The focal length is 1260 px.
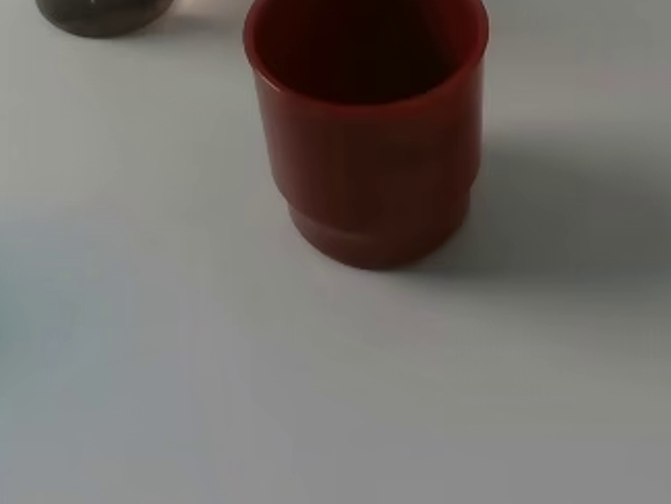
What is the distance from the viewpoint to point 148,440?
425 millimetres

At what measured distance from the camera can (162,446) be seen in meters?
0.423

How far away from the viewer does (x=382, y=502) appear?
1.334 feet

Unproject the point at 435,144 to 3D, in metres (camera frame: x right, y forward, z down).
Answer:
(0.032, 0.408, -0.035)

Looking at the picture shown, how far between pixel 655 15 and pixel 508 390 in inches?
7.90

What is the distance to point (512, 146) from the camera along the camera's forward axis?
1.615 feet

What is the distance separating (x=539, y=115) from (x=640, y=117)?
0.135 ft

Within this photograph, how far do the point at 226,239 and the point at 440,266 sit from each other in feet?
0.261

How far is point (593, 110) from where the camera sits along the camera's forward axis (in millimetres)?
502

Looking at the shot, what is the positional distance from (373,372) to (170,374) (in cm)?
6.9

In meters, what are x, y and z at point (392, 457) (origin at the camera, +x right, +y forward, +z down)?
(0.019, 0.415, 0.066)

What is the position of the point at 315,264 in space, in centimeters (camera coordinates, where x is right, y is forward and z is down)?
(-0.7, 46.3, 0.4)

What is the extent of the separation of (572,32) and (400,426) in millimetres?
203

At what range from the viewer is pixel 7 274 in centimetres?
46.8

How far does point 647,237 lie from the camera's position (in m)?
0.462

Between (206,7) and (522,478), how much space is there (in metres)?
0.254

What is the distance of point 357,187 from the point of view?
418 millimetres

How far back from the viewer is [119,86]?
0.522 m
